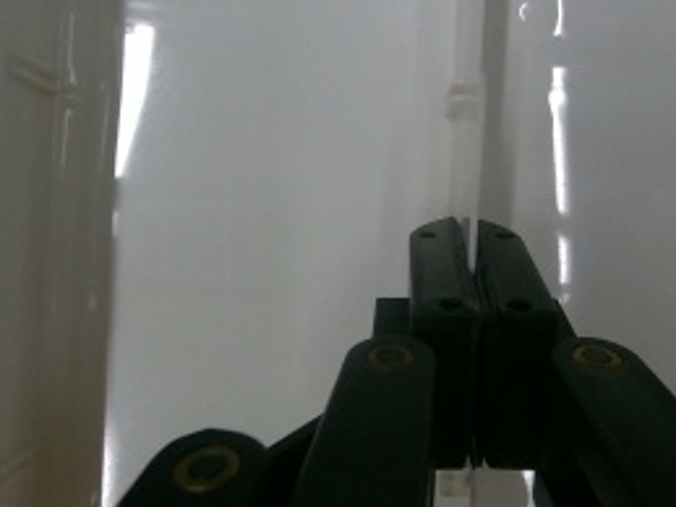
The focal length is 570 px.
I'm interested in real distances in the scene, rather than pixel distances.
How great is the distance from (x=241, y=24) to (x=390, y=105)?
0.05 m

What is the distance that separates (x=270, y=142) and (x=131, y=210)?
45 millimetres

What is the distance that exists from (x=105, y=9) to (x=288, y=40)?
0.173ft

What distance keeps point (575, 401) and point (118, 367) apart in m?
0.15

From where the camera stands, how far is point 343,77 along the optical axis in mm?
163

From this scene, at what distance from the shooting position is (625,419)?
0.06 m

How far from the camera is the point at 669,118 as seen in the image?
6.12 inches

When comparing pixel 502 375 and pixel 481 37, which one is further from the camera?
pixel 481 37

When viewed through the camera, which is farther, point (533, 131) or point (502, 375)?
point (533, 131)

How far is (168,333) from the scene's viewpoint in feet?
0.58

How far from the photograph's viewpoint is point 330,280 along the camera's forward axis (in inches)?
6.65

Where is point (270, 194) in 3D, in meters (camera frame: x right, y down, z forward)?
(-0.019, -0.017, 0.169)

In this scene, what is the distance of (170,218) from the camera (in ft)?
0.57

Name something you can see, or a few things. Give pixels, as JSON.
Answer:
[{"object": "thin clear divider", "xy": [468, 165]}]

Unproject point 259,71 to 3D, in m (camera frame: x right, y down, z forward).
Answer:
(-0.022, -0.052, 0.166)

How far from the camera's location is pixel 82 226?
17.4 centimetres

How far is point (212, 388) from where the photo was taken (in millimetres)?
175
